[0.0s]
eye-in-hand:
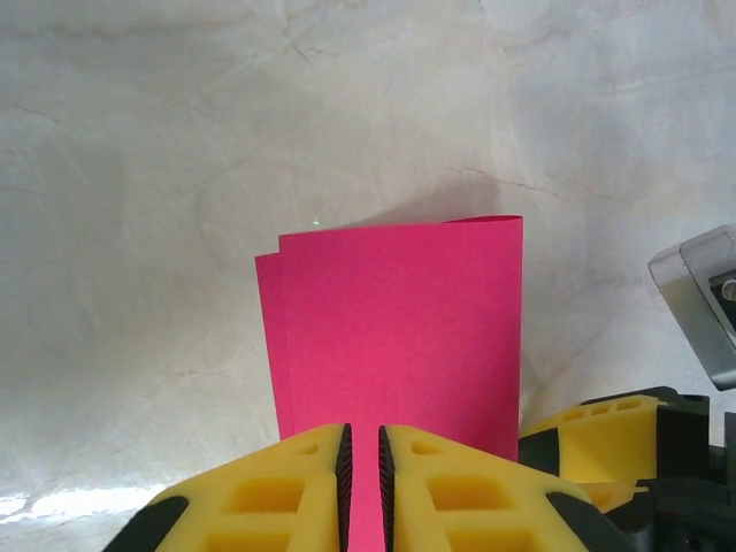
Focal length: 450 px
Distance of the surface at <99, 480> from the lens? 10.7 cm.
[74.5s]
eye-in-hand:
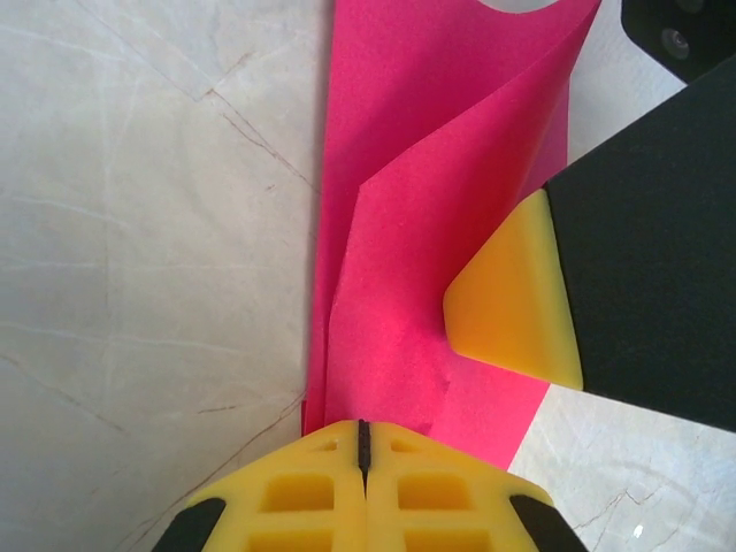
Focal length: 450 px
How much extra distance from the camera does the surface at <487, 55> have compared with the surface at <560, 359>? 3.7 cm.
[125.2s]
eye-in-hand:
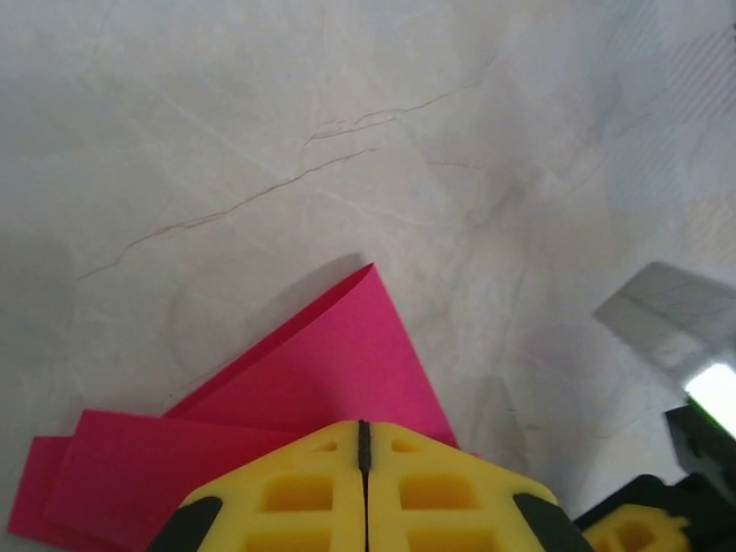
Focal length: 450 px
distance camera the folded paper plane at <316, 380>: 9.7 cm.
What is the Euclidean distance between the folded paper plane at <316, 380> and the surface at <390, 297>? 3.1 cm.
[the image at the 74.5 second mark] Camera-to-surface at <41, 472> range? 6.5 cm.
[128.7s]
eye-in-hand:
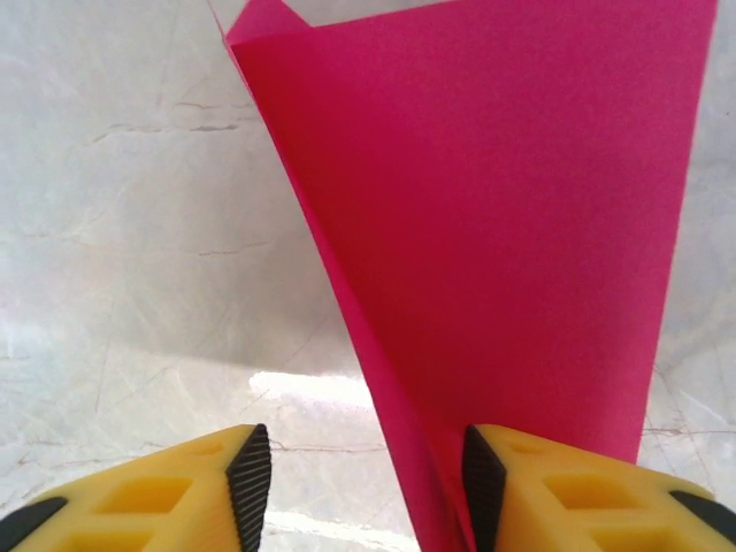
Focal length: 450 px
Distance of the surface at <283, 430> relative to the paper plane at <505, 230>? 7.4 cm.
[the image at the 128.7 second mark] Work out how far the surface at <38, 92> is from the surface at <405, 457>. 11.8 cm.
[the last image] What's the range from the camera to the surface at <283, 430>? 11.6 cm.
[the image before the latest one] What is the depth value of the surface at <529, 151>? 16.5 cm.
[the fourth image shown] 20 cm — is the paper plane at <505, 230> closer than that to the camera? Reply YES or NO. YES.
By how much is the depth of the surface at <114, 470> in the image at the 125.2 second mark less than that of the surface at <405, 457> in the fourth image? 4.2 cm.
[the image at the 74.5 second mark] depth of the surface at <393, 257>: 9.9 cm.
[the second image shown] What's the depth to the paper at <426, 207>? 10.1 cm.
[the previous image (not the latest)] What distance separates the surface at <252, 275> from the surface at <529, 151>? 12.1 cm.
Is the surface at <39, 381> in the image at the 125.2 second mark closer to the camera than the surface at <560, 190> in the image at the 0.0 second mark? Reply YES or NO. YES.
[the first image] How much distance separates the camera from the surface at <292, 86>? 11.9 cm.
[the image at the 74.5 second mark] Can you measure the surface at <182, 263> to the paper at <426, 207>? 5.3 cm.
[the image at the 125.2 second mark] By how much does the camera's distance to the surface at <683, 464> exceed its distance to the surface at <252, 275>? 6.1 cm.
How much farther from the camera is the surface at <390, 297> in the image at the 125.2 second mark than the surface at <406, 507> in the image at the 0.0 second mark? 5.6 cm.
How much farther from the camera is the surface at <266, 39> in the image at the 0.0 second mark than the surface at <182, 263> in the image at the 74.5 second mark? 3.6 cm.
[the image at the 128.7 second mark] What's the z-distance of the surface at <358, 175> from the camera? 9.4 cm.
